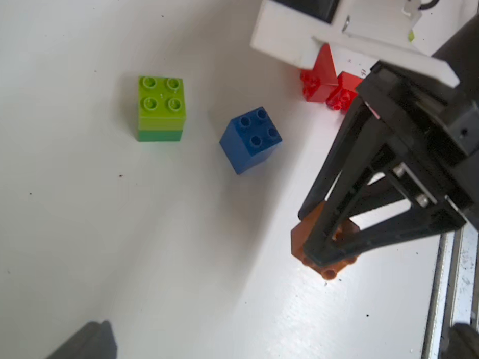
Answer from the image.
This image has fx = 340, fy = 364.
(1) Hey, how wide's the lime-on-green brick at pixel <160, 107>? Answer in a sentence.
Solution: The span of the lime-on-green brick at pixel <160, 107> from edge to edge is 3.2 centimetres.
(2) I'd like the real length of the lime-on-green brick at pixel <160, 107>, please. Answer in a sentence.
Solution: Based on the photo, the length of the lime-on-green brick at pixel <160, 107> is estimated at 4.6 centimetres.
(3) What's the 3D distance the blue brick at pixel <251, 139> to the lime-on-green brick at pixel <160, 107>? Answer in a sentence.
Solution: Measured point to point, the blue brick at pixel <251, 139> and the lime-on-green brick at pixel <160, 107> are 6.8 centimetres apart.
